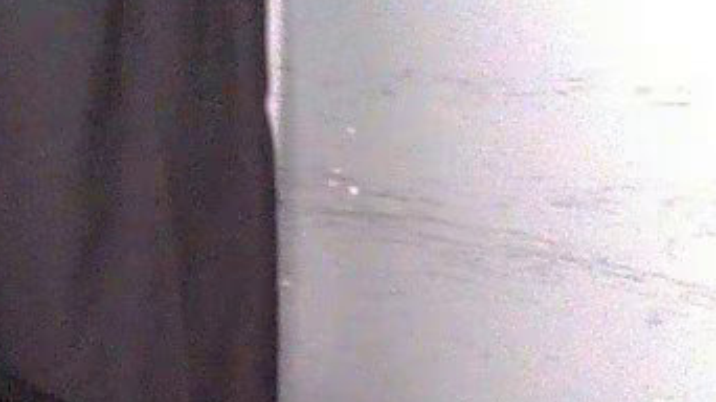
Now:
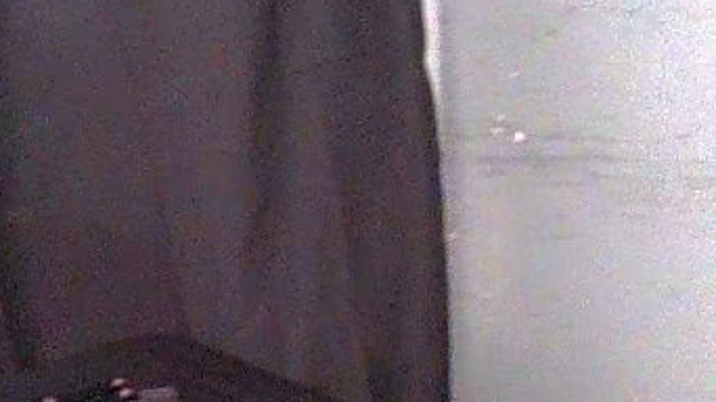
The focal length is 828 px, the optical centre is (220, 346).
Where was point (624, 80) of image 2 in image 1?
[452, 145]
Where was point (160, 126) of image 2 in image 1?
out of view
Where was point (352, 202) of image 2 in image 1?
[187, 241]
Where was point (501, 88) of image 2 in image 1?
[338, 142]
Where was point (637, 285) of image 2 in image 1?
[455, 346]
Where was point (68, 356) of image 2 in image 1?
out of view
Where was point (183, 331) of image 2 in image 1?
[0, 365]
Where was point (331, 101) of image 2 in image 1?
[170, 137]
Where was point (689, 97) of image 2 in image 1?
[509, 168]
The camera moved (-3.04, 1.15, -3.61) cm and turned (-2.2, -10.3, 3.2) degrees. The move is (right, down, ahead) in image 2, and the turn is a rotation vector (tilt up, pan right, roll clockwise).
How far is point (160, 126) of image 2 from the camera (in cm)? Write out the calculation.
Same point in image 1: out of view, so can't triangulate
Depth by eye ≈ 86.5 cm
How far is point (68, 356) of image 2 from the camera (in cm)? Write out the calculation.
Same point in image 1: out of view, so can't triangulate
Depth by eye ≈ 91.3 cm
